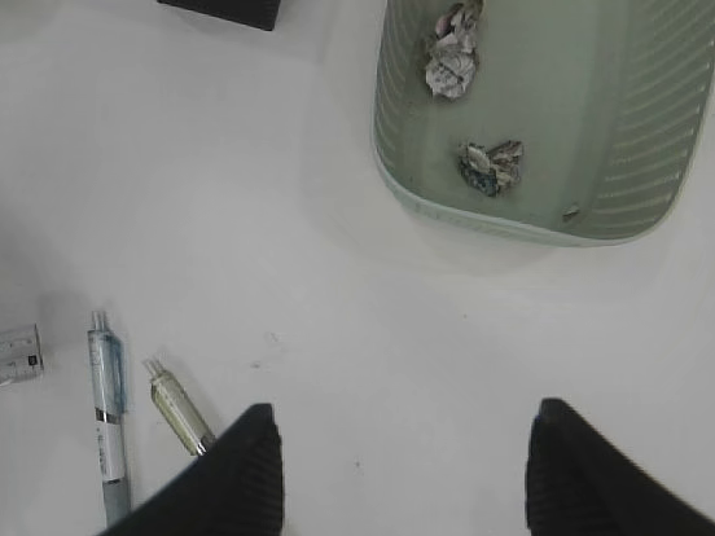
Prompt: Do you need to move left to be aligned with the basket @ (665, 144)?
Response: No.

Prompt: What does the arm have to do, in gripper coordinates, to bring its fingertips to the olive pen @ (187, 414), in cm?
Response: Left 11.7 centimetres, down 14.1 centimetres, forward 20.1 centimetres.

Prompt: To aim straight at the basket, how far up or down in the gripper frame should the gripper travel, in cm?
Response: Up 0.4 centimetres.

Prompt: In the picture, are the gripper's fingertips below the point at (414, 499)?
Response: No.

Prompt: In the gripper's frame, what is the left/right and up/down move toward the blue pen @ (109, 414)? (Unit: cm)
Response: Left 15.9 centimetres, down 13.9 centimetres.

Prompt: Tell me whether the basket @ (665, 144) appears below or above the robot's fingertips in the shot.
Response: Above.

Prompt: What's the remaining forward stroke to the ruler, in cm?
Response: 22.0 centimetres.

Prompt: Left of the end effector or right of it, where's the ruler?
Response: Left.

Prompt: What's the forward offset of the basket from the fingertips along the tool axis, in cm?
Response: 22.3 centimetres.

